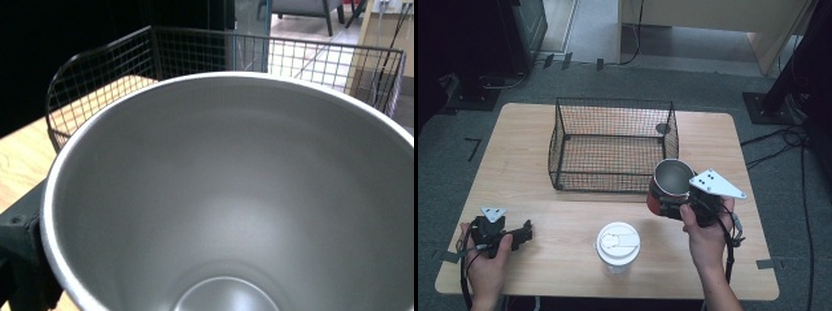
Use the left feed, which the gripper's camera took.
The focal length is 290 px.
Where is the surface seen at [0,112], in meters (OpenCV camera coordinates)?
(-0.789, -0.165, 1.081)

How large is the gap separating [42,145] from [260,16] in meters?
1.607

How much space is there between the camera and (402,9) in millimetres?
1233

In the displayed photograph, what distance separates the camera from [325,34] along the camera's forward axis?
9.401ft

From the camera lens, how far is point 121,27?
4.690 feet

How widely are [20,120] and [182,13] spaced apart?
859mm

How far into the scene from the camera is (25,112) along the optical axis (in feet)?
3.808

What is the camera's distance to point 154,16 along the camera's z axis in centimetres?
141.3

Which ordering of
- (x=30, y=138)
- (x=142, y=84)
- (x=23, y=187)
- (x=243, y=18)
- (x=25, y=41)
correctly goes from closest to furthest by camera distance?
(x=23, y=187) → (x=30, y=138) → (x=142, y=84) → (x=25, y=41) → (x=243, y=18)

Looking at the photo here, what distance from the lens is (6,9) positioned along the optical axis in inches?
39.43

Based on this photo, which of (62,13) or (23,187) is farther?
(62,13)

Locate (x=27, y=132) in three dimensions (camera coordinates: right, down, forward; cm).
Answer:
(-32.7, -4.2, 51.7)

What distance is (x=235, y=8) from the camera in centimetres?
150.9

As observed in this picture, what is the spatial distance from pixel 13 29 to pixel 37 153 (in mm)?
856

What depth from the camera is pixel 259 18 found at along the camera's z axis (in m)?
1.726

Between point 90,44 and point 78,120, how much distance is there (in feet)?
3.075

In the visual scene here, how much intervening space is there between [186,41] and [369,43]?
86.8cm

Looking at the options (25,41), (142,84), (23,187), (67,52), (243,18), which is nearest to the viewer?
(23,187)

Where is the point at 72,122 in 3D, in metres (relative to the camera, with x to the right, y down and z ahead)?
(-0.254, -0.061, 0.537)

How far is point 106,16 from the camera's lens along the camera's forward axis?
1339 millimetres

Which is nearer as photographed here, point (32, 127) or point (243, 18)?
point (32, 127)

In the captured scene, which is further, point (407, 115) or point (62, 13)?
point (407, 115)

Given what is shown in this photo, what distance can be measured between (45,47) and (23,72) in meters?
0.138
